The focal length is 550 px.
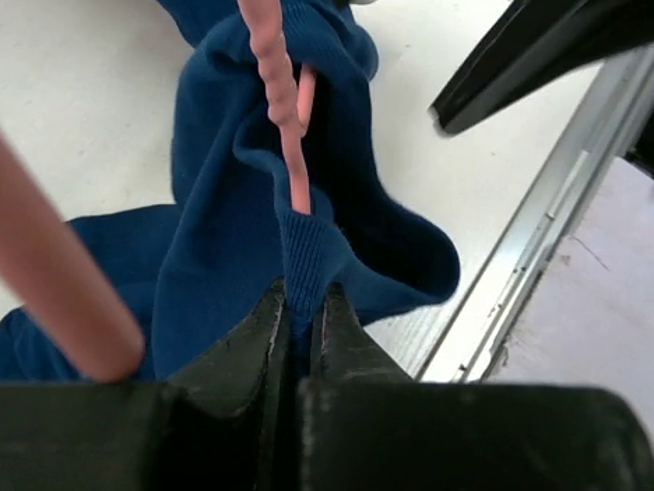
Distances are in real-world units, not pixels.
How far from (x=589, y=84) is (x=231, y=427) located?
0.526m

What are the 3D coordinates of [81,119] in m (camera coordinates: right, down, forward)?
(-0.192, -0.099, 0.426)

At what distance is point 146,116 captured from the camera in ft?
1.420

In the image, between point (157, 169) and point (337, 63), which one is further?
point (157, 169)

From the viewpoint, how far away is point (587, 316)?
42.6cm

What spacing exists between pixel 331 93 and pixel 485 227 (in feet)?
1.035

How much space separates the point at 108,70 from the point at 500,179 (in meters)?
0.333

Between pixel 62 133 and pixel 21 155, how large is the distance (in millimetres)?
34

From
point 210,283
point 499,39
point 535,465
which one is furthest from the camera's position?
point 210,283

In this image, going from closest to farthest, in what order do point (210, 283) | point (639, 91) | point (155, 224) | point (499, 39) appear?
1. point (499, 39)
2. point (210, 283)
3. point (155, 224)
4. point (639, 91)

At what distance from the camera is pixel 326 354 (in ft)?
0.307

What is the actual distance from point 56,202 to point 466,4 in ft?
1.278

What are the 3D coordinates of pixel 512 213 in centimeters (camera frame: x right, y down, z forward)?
(15.1, -2.6, 44.5)

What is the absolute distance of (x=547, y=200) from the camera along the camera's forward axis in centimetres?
45.4

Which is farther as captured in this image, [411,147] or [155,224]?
[411,147]

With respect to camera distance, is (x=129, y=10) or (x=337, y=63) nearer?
(x=337, y=63)

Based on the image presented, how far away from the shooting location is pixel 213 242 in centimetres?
19.3

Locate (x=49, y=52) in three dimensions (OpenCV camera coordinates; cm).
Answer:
(-22.5, -15.6, 43.8)

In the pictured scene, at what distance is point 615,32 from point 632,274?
0.389 metres

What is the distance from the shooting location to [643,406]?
0.414 meters

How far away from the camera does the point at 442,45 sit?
18.94 inches

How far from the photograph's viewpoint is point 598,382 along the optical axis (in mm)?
414

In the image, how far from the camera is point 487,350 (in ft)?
1.358
